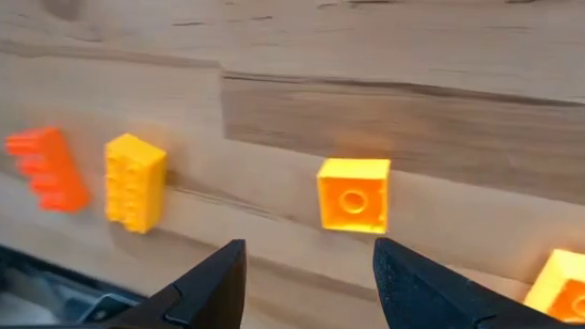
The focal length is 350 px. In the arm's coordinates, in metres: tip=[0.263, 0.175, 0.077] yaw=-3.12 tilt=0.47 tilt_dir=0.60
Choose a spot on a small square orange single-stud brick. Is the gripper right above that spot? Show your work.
Small square orange single-stud brick: pixel (354, 194)
Spot straight below the gripper: (371, 138)
Offset right in the picture ≈ 0.000 m
Offset up in the picture ≈ -0.021 m
Picture right, in the arm's axes = (cos(yaw), sin(yaw)) = (cos(-3.12), sin(-3.12)) = (-1.000, -0.022)
Picture up, in the arm's axes = (-sin(yaw), cos(yaw)) = (0.022, -1.000)
Move = offset right × picture right + offset up × picture up = 0.000 × (-1.000, -0.022) + (-0.021) × (0.022, -1.000) = (0.000, 0.021) m
Goal = tip + move = (0.263, 0.175) + (0.000, 0.021) = (0.263, 0.196) m
Length of the move = √(0.000² + 0.021²) = 0.021 m
Lined up (within 0.02 m)? 0.021 ≥ 0.02, so no
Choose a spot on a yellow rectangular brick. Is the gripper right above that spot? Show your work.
Yellow rectangular brick: pixel (133, 182)
Spot straight below the gripper: (371, 138)
Offset right in the picture ≈ -0.139 m
Offset up in the picture ≈ -0.044 m
Picture right, in the arm's axes = (cos(yaw), sin(yaw)) = (cos(-3.12), sin(-3.12)) = (-1.000, -0.022)
Picture up, in the arm's axes = (-sin(yaw), cos(yaw)) = (0.022, -1.000)
Move = offset right × picture right + offset up × picture up = -0.139 × (-1.000, -0.022) + (-0.044) × (0.022, -1.000) = (0.138, 0.047) m
Goal = tip + move = (0.263, 0.175) + (0.138, 0.047) = (0.401, 0.222) m
Length of the move = √(0.138² + 0.047²) = 0.146 m
Lined up (within 0.02 m)? 0.146 ≥ 0.02, so no
